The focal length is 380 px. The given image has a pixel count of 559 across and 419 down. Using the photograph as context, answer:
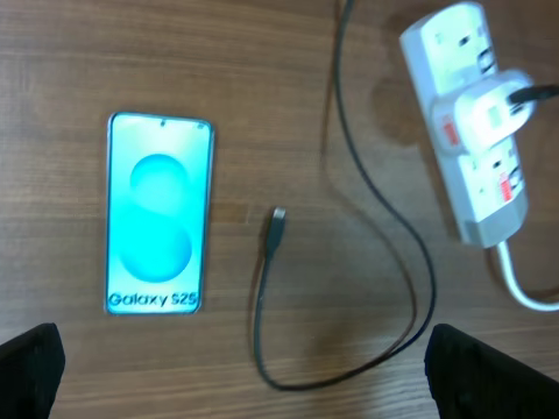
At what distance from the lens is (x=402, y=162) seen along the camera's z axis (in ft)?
1.101

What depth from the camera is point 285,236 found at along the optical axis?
311mm

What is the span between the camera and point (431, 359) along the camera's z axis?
0.098 meters

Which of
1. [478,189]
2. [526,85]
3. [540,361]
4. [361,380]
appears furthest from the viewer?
[540,361]

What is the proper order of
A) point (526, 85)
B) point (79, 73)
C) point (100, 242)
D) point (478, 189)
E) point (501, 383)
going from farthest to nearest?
point (478, 189) → point (526, 85) → point (100, 242) → point (79, 73) → point (501, 383)

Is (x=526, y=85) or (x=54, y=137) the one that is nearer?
(x=54, y=137)

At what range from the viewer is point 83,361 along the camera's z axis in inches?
10.77

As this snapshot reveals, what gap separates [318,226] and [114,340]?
0.606 ft

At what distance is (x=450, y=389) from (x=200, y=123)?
22.5 cm

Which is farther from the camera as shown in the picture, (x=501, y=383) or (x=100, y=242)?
(x=100, y=242)

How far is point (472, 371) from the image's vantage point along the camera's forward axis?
0.081 metres

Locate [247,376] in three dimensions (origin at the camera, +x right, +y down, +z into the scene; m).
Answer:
(-0.028, 0.145, 0.324)

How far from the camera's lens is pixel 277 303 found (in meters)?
0.320

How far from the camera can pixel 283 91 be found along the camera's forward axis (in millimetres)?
288

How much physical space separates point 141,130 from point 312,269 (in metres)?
0.177

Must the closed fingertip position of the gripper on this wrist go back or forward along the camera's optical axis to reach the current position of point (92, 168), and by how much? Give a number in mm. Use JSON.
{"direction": "forward", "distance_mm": 157}

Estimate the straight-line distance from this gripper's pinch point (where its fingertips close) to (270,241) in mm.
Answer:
209

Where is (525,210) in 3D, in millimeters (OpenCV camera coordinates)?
(226, 1, 366)

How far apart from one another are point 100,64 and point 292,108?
0.460 feet

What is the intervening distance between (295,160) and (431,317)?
21.3 cm

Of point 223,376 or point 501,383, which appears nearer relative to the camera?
point 501,383

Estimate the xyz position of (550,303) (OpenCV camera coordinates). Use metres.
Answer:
(0.292, 0.102, 0.430)

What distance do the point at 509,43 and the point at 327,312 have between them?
0.288m

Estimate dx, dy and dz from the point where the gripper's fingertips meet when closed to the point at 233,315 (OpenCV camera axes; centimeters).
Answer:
(-3.0, 5.4, 21.4)

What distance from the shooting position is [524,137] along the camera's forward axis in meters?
0.377

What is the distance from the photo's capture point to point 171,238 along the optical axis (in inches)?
10.67

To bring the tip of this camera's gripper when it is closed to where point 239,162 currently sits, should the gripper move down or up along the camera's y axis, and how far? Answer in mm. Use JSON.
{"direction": "up", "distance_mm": 70}
